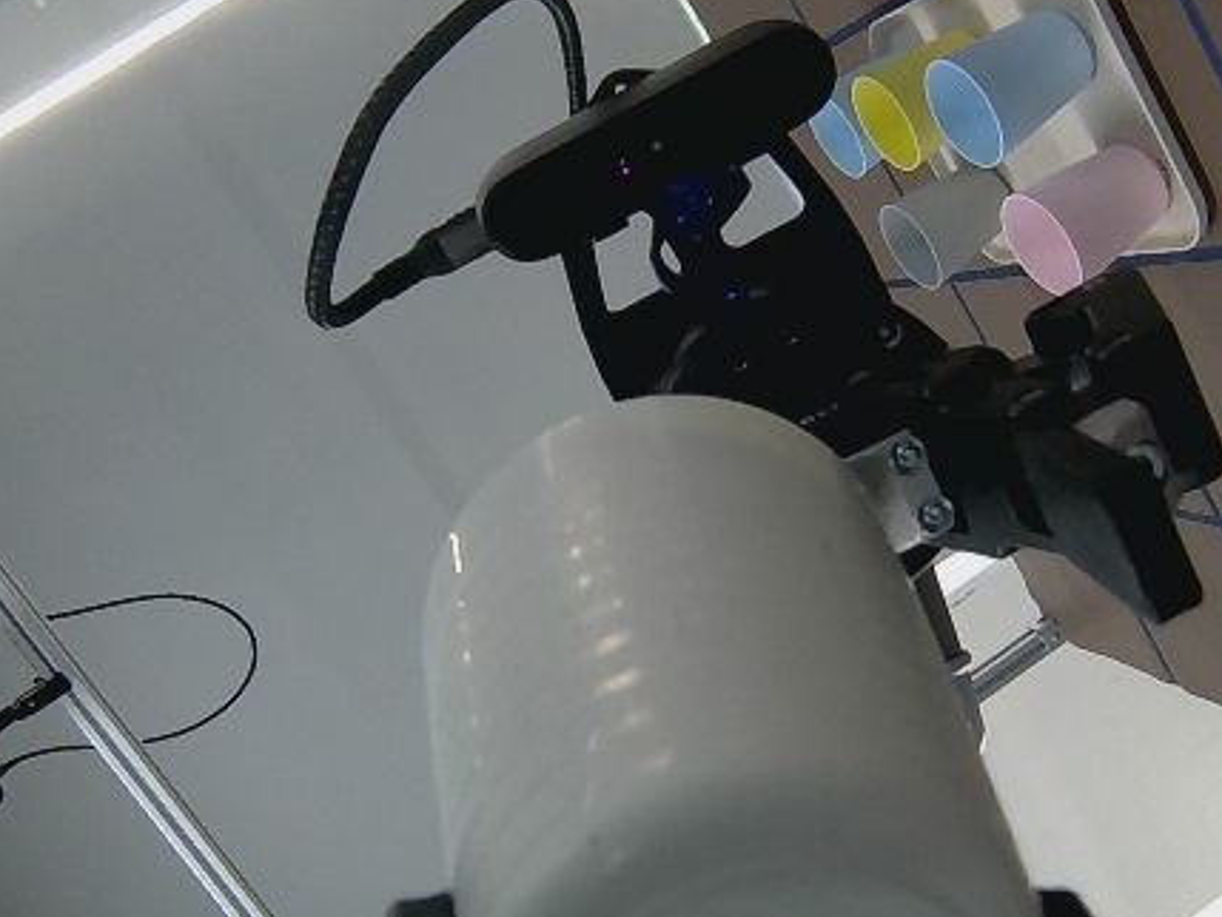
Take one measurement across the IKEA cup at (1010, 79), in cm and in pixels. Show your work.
Physical size ≈ 6.4 cm
Endpoints: (977, 41), (1045, 118)
Apparent size = sqrt((1045 - 977)^2 + (118 - 41)^2) = 103 px
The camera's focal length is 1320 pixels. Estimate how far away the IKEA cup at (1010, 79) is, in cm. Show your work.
Depth = focal length * physical size / apparent size = 1320 * 6.4 / 103 = 82.0 cm
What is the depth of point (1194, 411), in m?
0.212
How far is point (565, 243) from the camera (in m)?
0.304
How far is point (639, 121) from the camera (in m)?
0.294
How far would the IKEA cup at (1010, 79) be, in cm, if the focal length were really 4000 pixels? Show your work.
Depth = focal length * physical size / apparent size = 4000 * 6.4 / 103 = 248.5 cm
